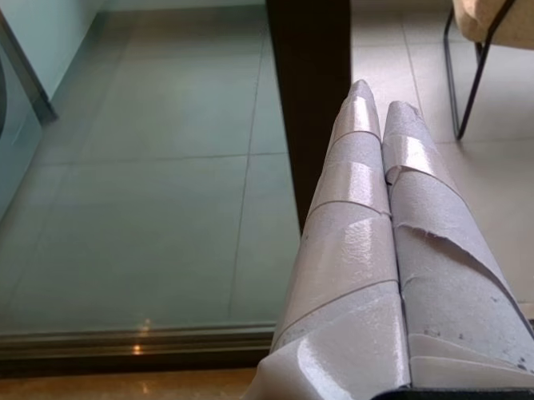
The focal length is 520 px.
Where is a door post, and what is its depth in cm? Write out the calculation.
Pixel: (303, 30)
Edges: (273, 51), (350, 47)
Apparent size = sqrt((350 - 273)**2 + (51 - 47)**2) = 77 px
True size ~ 8.4 cm
Distance from the camera = focal length * true size / apparent size = 520 * 8.4 / 77 = 56.7 cm
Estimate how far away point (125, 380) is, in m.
1.161
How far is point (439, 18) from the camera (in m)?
2.231
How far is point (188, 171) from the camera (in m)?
0.748
